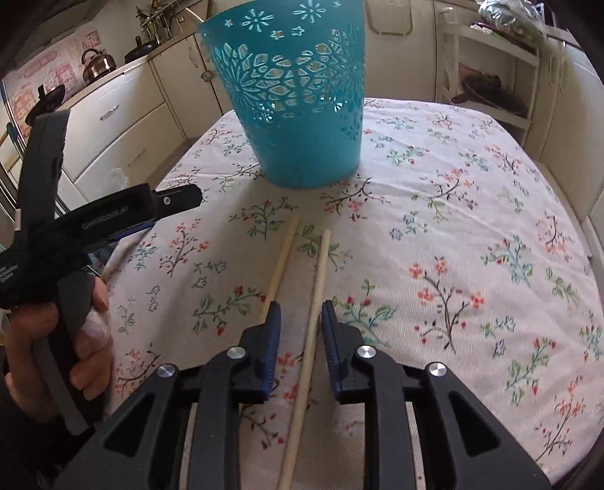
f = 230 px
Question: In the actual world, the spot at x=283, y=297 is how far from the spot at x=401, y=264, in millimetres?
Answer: Around 77 mm.

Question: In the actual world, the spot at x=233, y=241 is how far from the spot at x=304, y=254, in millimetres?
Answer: Around 58 mm.

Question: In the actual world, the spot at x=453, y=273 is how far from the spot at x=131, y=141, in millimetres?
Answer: Around 1448 mm.

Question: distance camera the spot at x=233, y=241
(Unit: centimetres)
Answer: Around 17.5 cm.

